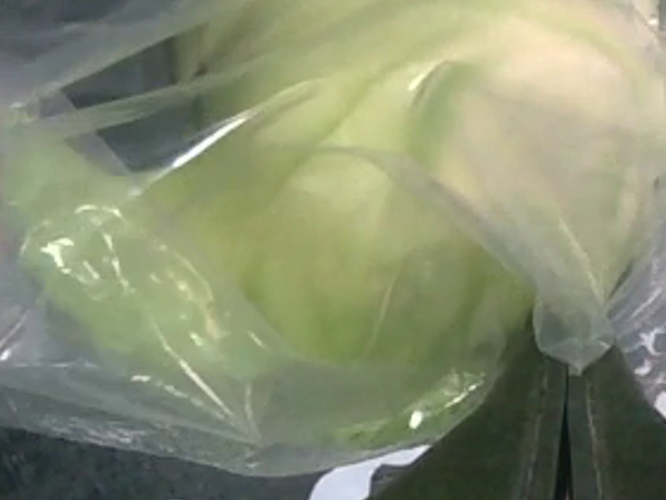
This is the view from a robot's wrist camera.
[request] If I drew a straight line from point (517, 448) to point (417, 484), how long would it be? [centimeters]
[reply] It comes to 1.2 centimeters.
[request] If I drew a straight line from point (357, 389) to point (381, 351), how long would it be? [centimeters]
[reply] It comes to 0.6 centimeters.
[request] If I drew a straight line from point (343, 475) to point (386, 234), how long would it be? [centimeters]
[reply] It comes to 9.3 centimeters.
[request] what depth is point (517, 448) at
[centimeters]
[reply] It's about 9.5 centimeters away.
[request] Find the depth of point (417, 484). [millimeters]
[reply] Maybe 89 millimeters.
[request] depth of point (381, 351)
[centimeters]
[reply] About 14.2 centimeters.
